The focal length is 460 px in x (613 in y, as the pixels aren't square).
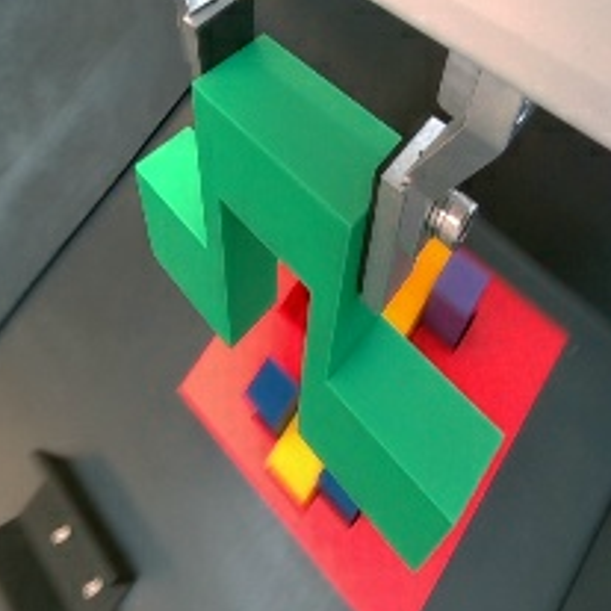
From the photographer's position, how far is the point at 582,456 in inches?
16.02

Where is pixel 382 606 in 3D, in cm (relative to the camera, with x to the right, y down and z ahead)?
(5.6, 16.5, 34.1)

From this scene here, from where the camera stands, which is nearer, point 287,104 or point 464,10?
point 464,10

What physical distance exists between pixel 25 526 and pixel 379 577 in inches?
13.14

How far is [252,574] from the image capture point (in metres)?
0.404

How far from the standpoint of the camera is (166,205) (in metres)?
0.191

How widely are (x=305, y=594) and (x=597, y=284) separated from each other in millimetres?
327

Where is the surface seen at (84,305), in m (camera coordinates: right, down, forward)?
(-0.244, 0.000, 0.491)

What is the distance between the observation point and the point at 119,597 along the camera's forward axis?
40.3 centimetres

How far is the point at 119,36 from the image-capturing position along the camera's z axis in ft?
1.664

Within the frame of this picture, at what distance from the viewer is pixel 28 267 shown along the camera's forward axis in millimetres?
493

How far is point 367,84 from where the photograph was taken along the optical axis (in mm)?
493

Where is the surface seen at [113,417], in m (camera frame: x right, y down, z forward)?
(-0.194, 0.085, 0.454)

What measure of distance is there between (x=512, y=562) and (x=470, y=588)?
0.038 meters

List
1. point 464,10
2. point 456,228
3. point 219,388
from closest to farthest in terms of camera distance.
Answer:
point 464,10 → point 456,228 → point 219,388

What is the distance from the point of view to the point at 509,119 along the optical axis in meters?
0.087

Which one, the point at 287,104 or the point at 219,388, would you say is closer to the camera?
the point at 287,104

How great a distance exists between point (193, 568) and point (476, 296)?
0.976 ft

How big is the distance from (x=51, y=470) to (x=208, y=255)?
1.026 feet

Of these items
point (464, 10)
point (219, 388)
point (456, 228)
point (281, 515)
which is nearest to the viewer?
point (464, 10)

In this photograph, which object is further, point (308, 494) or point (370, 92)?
point (370, 92)

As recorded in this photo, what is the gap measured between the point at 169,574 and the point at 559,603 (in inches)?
12.83

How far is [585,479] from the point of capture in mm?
402
